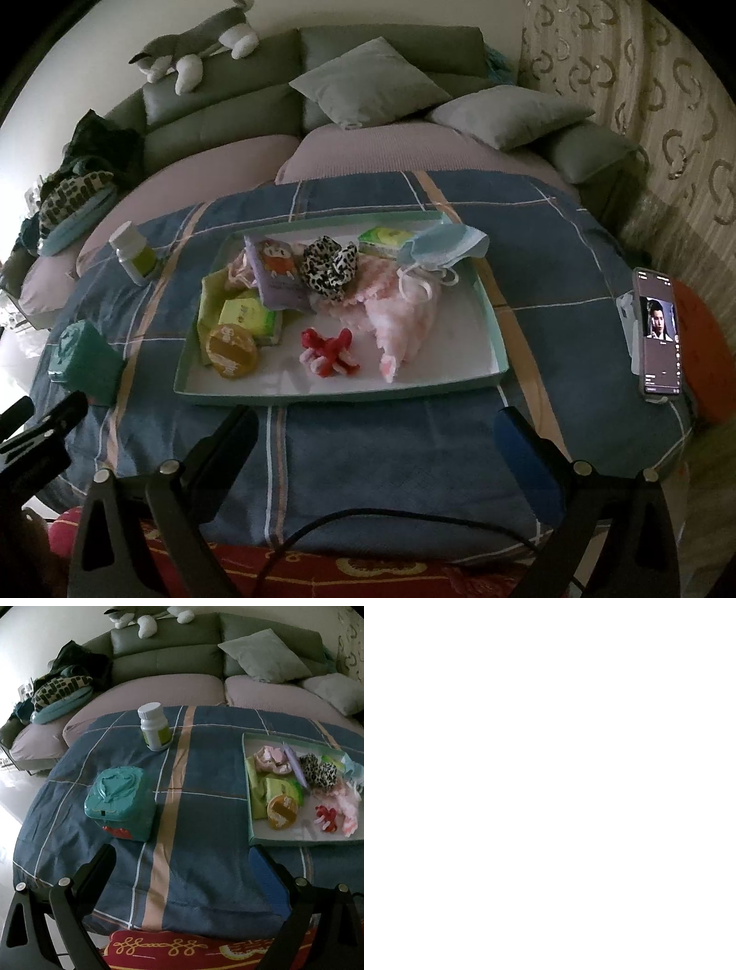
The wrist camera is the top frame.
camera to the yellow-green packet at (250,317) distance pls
Roughly 24.6 cm
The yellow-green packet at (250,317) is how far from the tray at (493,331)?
Roughly 22.1 cm
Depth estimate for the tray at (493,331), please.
Roughly 23.4 cm
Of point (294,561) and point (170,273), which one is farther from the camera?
Point (170,273)
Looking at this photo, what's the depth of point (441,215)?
Roughly 33.3 cm
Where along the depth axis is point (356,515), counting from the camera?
Roughly 16.5 cm
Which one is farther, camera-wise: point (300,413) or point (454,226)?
Point (454,226)
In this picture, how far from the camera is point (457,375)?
Roughly 22.7 cm
